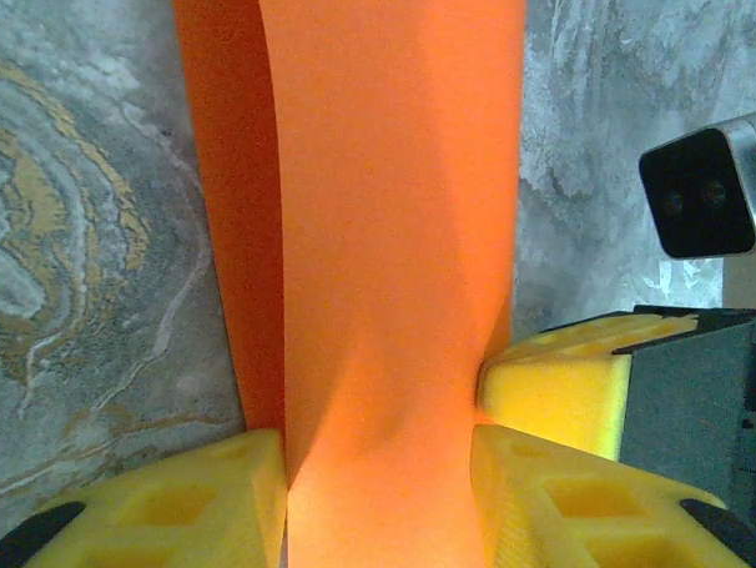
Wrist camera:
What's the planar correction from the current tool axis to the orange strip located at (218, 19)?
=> left by 1.0 inches; up by 2.9 inches
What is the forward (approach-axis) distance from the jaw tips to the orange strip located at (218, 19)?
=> roughly 0.6 inches
